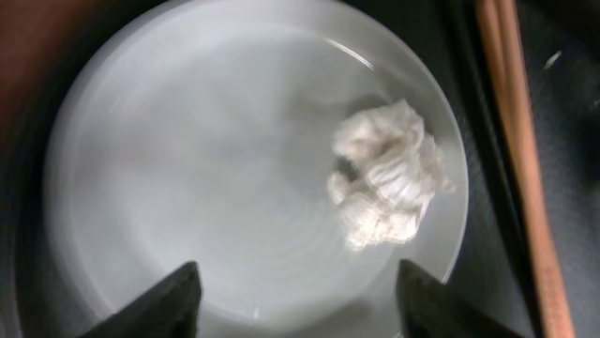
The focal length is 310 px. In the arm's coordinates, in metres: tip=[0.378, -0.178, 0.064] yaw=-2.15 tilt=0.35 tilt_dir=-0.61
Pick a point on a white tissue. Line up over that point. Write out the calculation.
White tissue: pixel (382, 140)
Going straight down, the gripper lands at: (297, 219)
Error right in the image ≈ 0.042 m
Error up in the image ≈ 0.042 m
Image right, in the arm's axes = (cos(yaw), sin(yaw)) = (cos(-2.15), sin(-2.15)) = (-0.547, -0.837)
Image up, in the arm's axes = (-sin(yaw), cos(yaw)) = (0.837, -0.547)
Move = error right × image right + error up × image up = 0.042 × (-0.547, -0.837) + 0.042 × (0.837, -0.547) = (0.012, -0.058) m
Goal = tip + move = (0.378, -0.178) + (0.012, -0.058) = (0.390, -0.236) m
Distance to move = √(0.012² + (-0.058)²) = 0.059 m
Lined up before moving (within 0.02 m)? 0.059 ≥ 0.02, so no
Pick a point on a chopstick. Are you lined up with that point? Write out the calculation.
Chopstick: pixel (502, 23)
Going straight down, the gripper lands at: (297, 219)
Error right in the image ≈ 0.093 m
Error up in the image ≈ 0.097 m
Image right, in the arm's axes = (cos(yaw), sin(yaw)) = (cos(-2.15), sin(-2.15)) = (-0.547, -0.837)
Image up, in the arm's axes = (-sin(yaw), cos(yaw)) = (0.837, -0.547)
Move = error right × image right + error up × image up = 0.093 × (-0.547, -0.837) + 0.097 × (0.837, -0.547) = (0.030, -0.131) m
Goal = tip + move = (0.378, -0.178) + (0.030, -0.131) = (0.408, -0.309) m
Distance to move = √(0.030² + (-0.131)²) = 0.134 m
Lined up (within 0.02 m)? 0.134 ≥ 0.02, so no
